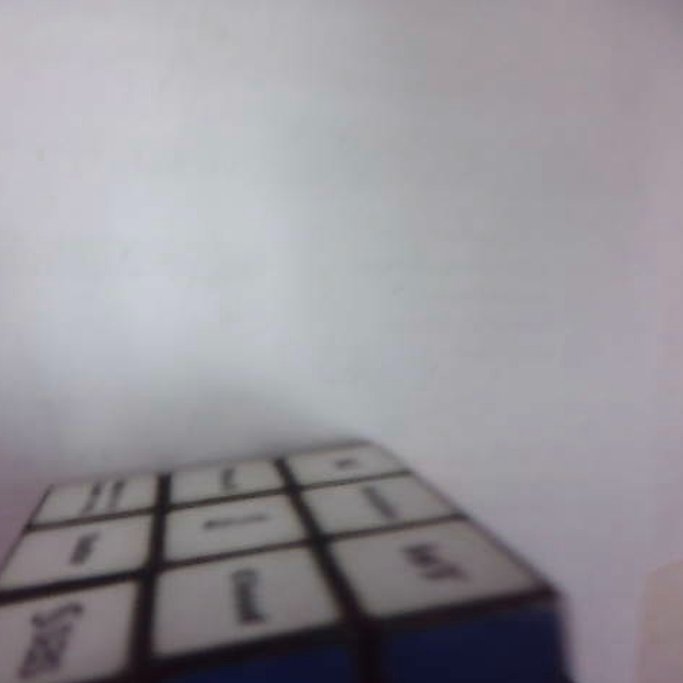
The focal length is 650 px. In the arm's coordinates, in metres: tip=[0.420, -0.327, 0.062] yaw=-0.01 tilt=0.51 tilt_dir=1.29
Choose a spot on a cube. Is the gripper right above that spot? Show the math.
Cube: at (252, 570)
Spot straight below the gripper: (208, 561)
Error right in the picture ~ 0.002 m
Error up in the picture ~ 0.016 m
Picture right, in the arm's axes = (cos(yaw), sin(yaw)) = (cos(-0.01), sin(-0.01)) = (1.000, -0.010)
Picture up, in the arm's axes = (-sin(yaw), cos(yaw)) = (0.010, 1.000)
Move = error right * picture right + error up * picture up = 0.002 * (1.000, -0.010) + 0.016 * (0.010, 1.000) = (0.002, 0.016) m
Goal = tip + move = (0.420, -0.327) + (0.002, 0.016) = (0.422, -0.311) m
Distance to move = sqrt(0.002**2 + 0.016**2) = 0.016 m
Lined up (within 0.02 m)? 0.016 < 0.02, so yes
